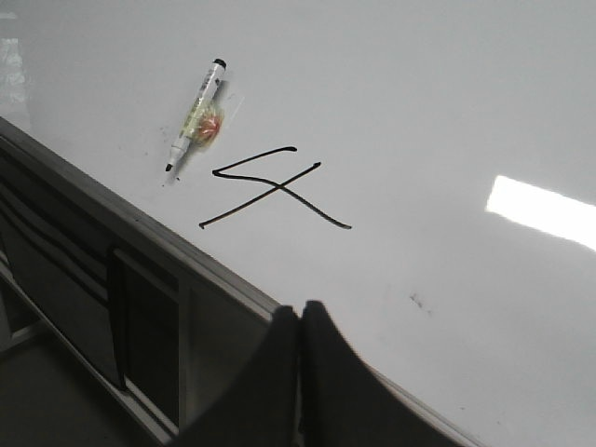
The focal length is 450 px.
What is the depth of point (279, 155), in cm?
42.9
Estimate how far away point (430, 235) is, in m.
0.348
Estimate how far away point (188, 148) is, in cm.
47.5
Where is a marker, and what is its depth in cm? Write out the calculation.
Position in the image: (211, 81)
Edges: (168, 170), (222, 60)
Span in pixels = √((222 − 168)² + (170 − 60)²) = 123 px
Actual span ≈ 12.9 cm
Depth = focal length × actual span / span in pixels = 450 × 12.9 / 123 = 47.2 cm
